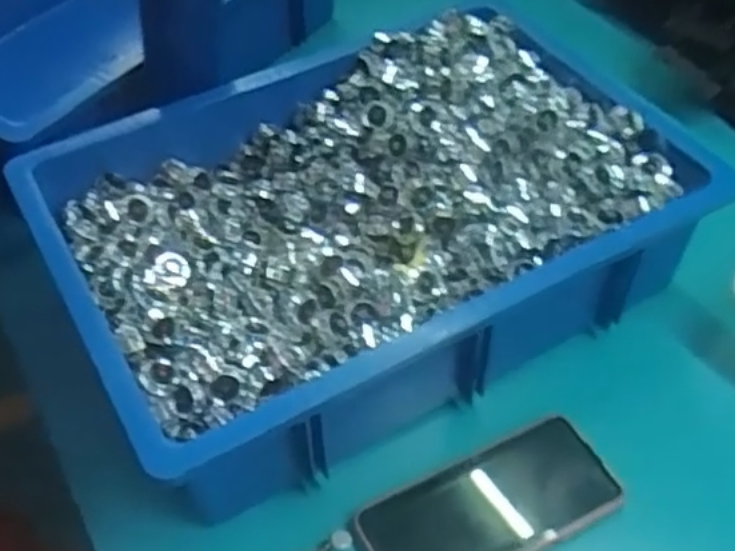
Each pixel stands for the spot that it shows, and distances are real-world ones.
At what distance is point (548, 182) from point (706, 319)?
0.177m

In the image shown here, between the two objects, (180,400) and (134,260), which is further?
(134,260)

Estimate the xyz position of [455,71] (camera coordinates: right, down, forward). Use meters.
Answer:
(0.076, -0.175, 0.730)

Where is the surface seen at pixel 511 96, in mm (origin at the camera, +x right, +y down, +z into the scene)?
(125, -154, 734)

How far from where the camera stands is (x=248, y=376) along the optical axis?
531mm

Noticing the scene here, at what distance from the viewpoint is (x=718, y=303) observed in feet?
2.267

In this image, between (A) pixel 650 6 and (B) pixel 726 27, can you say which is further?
(A) pixel 650 6

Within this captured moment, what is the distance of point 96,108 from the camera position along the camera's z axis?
2.331ft

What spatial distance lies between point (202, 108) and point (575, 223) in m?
0.325

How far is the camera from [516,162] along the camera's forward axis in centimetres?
67.8

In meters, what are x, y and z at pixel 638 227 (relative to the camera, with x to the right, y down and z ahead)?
(0.189, -0.033, 0.590)

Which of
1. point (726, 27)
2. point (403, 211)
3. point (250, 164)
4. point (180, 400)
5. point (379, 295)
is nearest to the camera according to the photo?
point (180, 400)

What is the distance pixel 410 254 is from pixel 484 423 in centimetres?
14.7

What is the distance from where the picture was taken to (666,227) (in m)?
0.597

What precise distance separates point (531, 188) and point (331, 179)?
6.62 inches

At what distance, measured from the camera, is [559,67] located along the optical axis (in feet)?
2.514

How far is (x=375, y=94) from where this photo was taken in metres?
0.732

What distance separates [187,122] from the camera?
0.706 meters

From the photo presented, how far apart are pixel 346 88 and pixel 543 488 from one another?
0.379 m

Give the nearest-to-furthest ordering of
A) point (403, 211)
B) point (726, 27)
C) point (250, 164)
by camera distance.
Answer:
1. point (403, 211)
2. point (250, 164)
3. point (726, 27)

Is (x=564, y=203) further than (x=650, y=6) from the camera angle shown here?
No

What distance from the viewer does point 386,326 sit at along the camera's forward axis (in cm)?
57.3

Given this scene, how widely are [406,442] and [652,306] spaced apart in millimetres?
236
